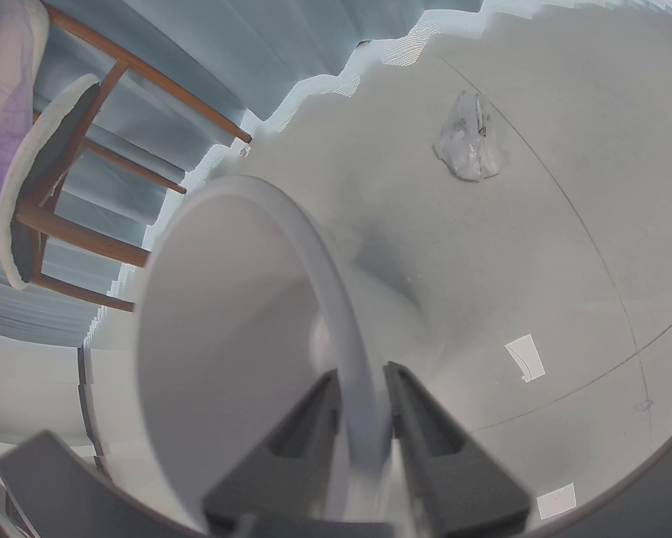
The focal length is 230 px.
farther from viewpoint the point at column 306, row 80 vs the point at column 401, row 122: the point at column 306, row 80
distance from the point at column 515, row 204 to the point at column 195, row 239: 363 mm
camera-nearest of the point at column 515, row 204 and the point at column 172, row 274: the point at column 172, row 274
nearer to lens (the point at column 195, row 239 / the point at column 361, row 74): the point at column 195, row 239
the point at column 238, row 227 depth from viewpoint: 140 mm
